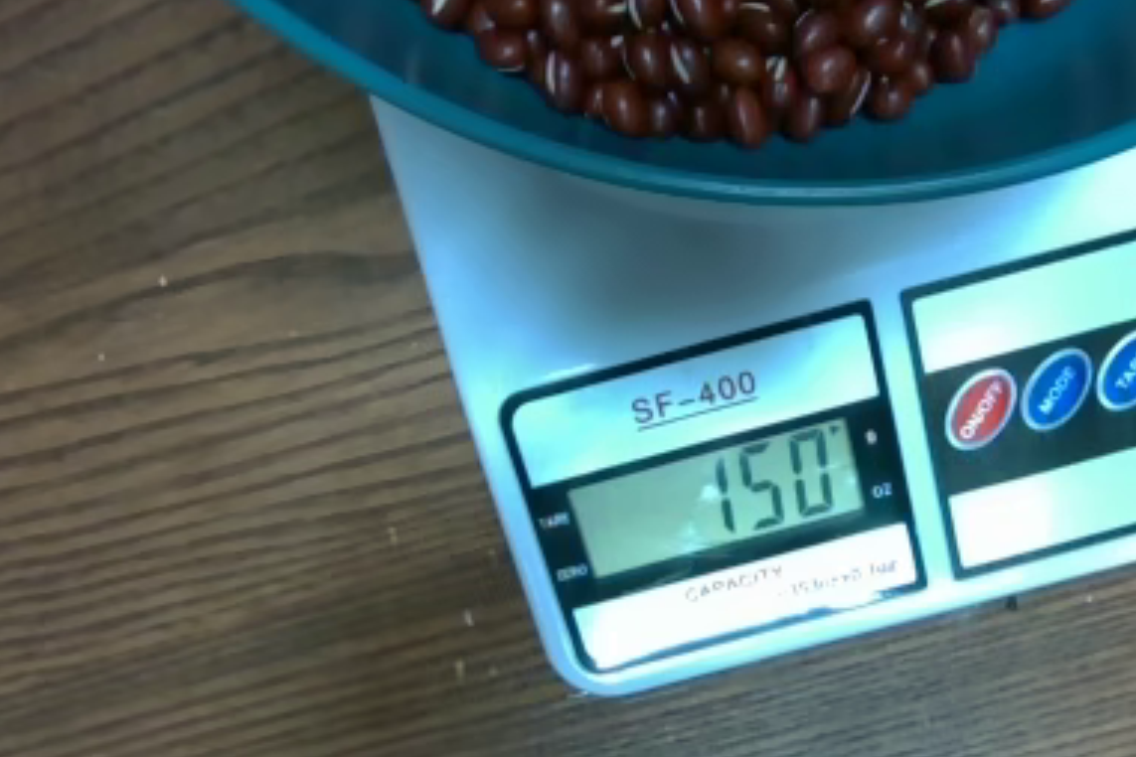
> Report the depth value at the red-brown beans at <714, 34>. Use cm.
The red-brown beans at <714, 34> is at a depth of 12.9 cm.
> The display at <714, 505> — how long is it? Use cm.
The actual length of the display at <714, 505> is close to 5.2 cm.
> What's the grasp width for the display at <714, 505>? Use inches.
Measured across, the display at <714, 505> comes to 0.7 in.
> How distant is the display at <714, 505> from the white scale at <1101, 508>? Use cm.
In the real scene, the white scale at <1101, 508> and the display at <714, 505> are separated by 7.4 cm, point to point.
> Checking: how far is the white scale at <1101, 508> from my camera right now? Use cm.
Measured from the camera, the white scale at <1101, 508> is 18.5 cm away.
